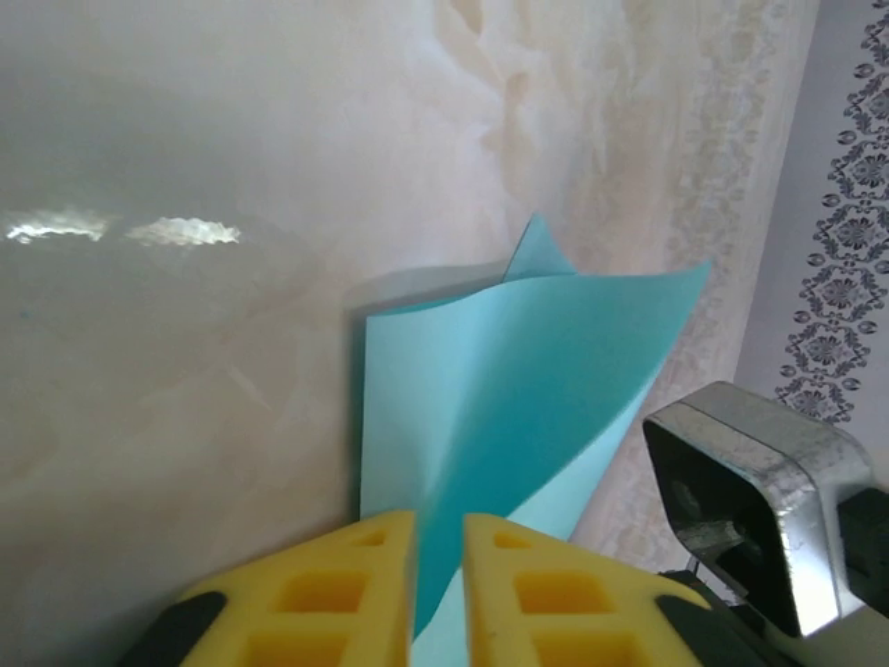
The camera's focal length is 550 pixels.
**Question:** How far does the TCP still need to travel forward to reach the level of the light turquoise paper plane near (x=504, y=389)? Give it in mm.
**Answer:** About 22 mm.

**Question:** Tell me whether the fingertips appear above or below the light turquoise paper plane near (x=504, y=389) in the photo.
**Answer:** The fingertips appear below the light turquoise paper plane near (x=504, y=389) in the photo.

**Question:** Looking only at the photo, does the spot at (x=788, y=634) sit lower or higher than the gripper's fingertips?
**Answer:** The spot at (x=788, y=634) is lower in the photo.

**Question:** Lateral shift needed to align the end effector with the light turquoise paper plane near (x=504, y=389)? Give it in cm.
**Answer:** Best guess: 1.2 cm to the right.

